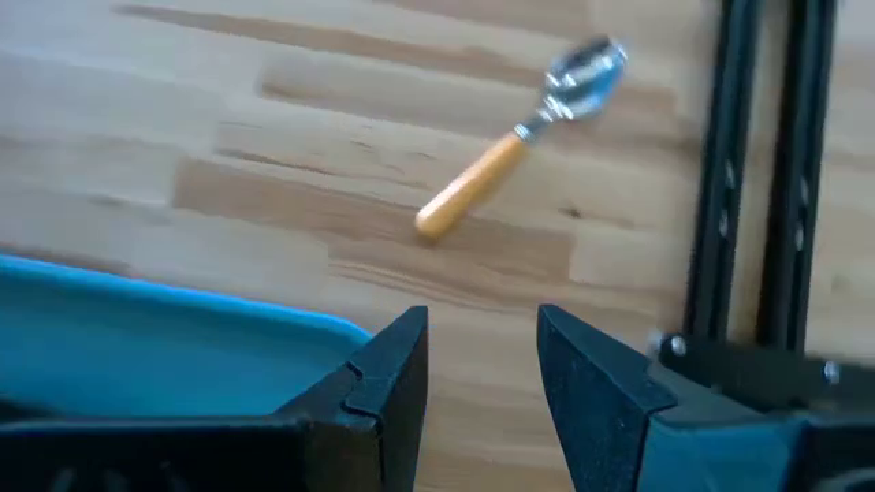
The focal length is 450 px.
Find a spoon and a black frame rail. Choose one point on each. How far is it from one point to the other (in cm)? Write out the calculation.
Spoon: at (527, 130), depth ≈ 32.9 cm
Black frame rail: at (792, 183), depth ≈ 31.8 cm
Offset across the image ≈ 19.5 cm
Depth offset = 32.9 - 31.8 = 1.1 cm
Distance = sqrt(offset across the image^2 + depth offset^2) = sqrt(19.5^2 + 1.1^2) = 19.5 cm
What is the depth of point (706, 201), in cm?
32.4
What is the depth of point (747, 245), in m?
0.323
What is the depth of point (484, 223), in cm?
32.4
